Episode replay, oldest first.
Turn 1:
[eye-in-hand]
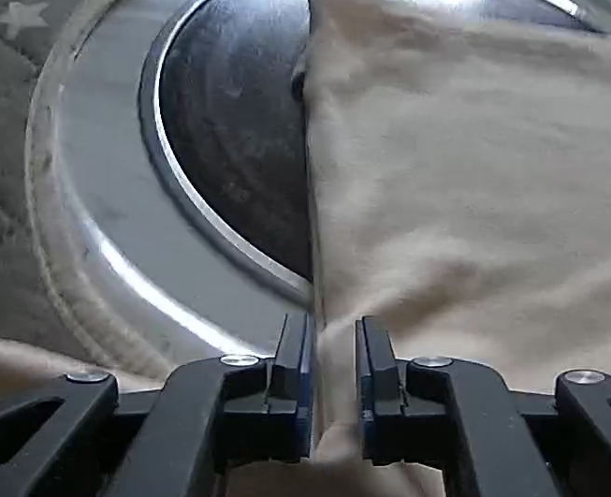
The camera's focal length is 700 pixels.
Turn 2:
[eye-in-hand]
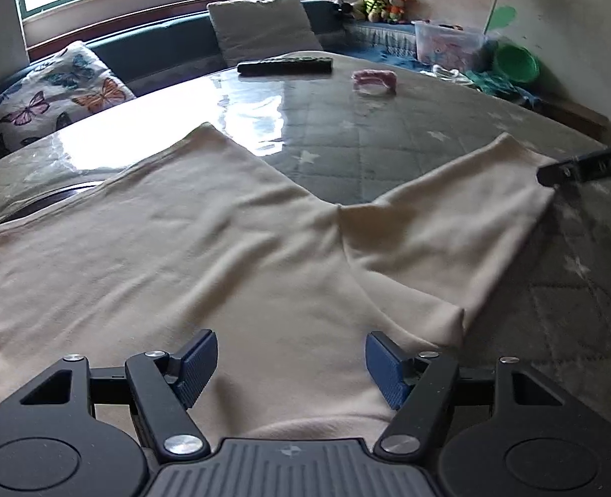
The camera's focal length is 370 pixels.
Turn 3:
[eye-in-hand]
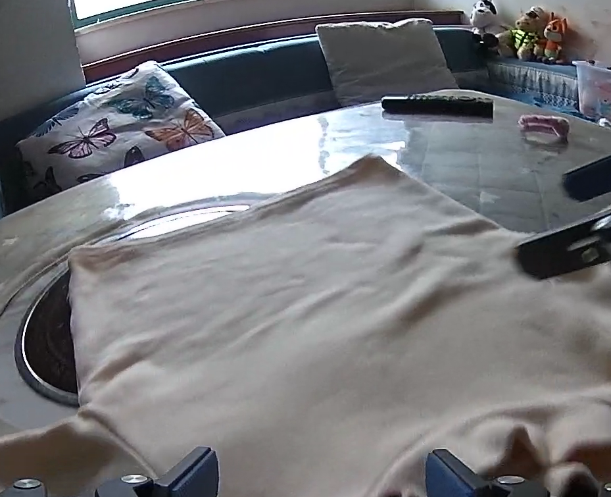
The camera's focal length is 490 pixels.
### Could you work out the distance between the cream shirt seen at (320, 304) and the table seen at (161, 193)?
0.29 m

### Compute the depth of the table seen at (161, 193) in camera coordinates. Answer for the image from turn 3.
0.49 m

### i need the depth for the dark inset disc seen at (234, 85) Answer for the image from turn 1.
0.26 m

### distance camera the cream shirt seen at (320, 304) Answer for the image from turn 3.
0.27 m

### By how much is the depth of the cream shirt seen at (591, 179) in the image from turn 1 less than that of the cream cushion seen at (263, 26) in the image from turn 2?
1.51 m

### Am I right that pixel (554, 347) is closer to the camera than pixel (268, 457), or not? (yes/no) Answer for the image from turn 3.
No

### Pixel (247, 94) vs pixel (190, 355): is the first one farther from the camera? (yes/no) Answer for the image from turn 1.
Yes

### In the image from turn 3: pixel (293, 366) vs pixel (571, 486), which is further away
Pixel (293, 366)

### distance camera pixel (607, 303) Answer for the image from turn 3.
0.23 m

